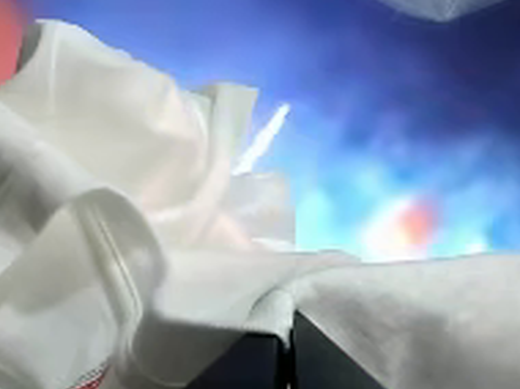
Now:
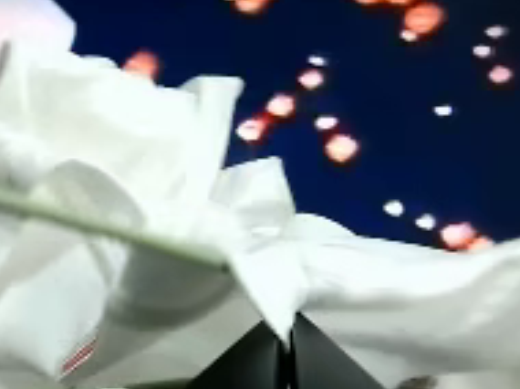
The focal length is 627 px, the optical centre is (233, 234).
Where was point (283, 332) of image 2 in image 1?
moved
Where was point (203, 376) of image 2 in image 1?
on the gripper
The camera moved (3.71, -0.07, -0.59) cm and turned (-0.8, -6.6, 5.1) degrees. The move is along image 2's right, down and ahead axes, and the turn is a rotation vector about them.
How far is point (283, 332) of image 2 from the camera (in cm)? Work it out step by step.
In image 1: it moved, so can't triangulate
Estimated depth: about 14.6 cm
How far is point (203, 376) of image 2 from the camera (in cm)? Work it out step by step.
In image 1: it moves with the camera, so can't triangulate
Estimated depth: about 12.4 cm
